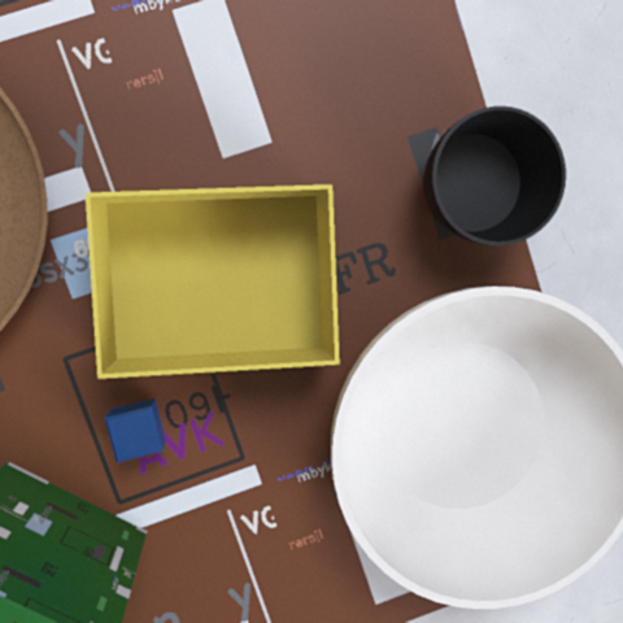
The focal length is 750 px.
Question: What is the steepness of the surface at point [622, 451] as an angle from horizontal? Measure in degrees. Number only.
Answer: 79

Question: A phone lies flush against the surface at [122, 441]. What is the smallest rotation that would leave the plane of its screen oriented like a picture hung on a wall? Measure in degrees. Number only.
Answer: 90

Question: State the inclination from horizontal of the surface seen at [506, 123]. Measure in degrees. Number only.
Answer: 82

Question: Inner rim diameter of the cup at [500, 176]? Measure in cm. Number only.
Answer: 6.1

